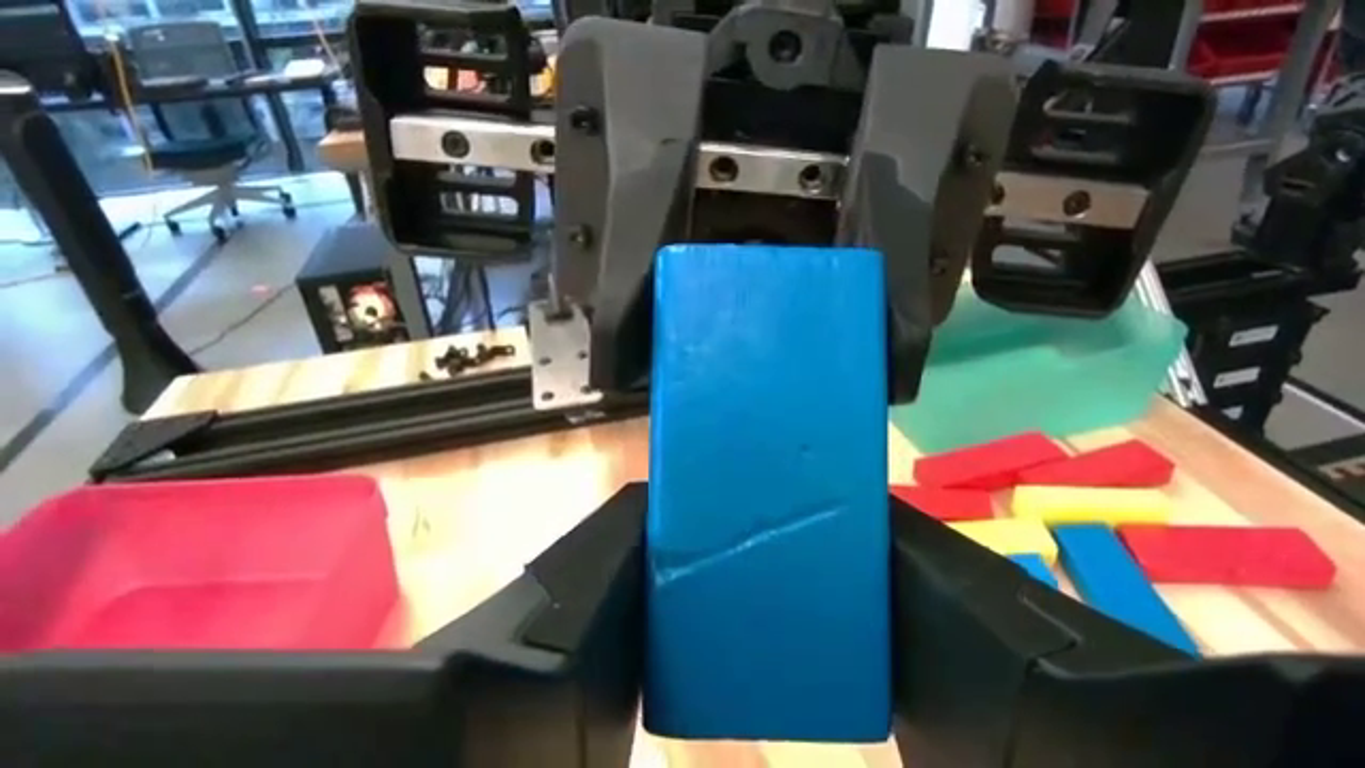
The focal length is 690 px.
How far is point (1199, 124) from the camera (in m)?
0.148
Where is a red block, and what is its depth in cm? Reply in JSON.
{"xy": [1225, 555], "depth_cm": 34.7}
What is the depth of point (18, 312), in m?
2.914
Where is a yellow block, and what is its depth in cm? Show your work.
Position in the image: (1054, 504)
Opposite edges: (1012, 505), (1171, 505)
Span in the image = 1171 - 1012 = 159 px
True span: about 8.2 cm
Distance from the camera = focal length * true span / span in the image = 690 * 8.2 / 159 = 35.6 cm
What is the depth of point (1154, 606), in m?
0.321
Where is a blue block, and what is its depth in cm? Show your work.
Position in the image: (771, 525)
Opposite edges: (652, 491), (886, 495)
Span in the image = sqrt((886 - 652)^2 + (495 - 491)^2) = 234 px
True span: about 2.8 cm
Distance from the camera = focal length * true span / span in the image = 690 * 2.8 / 234 = 8.3 cm
